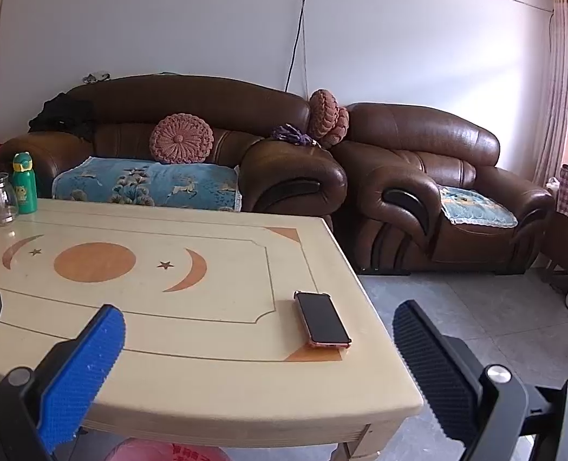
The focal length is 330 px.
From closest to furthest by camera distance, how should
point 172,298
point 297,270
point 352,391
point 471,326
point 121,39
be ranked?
point 352,391
point 172,298
point 297,270
point 471,326
point 121,39

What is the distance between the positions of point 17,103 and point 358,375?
2.972 m

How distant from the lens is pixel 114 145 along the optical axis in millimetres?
1804

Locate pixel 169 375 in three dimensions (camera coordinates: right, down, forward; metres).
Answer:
(-0.171, 0.225, 0.456)

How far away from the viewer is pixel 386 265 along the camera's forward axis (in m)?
1.727

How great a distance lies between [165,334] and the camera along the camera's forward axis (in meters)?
0.539

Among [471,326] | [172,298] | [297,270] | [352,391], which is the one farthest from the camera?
[471,326]

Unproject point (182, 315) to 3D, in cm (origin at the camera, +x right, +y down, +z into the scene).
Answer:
(-18.9, 16.1, 59.4)

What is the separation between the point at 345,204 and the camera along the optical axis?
1.733 metres

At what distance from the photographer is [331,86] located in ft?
7.034

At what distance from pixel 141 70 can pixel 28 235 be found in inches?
66.60

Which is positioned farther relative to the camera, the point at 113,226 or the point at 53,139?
the point at 53,139

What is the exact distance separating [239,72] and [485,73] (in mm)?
1992

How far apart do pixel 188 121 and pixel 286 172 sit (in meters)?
0.746

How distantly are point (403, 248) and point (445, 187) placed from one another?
0.586m

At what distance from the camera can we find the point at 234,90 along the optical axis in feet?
6.257

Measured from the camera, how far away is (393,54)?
2.081 metres

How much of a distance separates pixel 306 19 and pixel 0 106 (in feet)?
8.523

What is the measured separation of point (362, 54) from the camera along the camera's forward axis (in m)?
2.072

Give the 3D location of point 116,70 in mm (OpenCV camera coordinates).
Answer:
(-1175, -1132, 1946)

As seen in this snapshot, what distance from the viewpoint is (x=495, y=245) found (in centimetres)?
169.2

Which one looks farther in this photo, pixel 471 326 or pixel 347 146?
pixel 347 146

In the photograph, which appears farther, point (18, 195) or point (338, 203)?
point (338, 203)
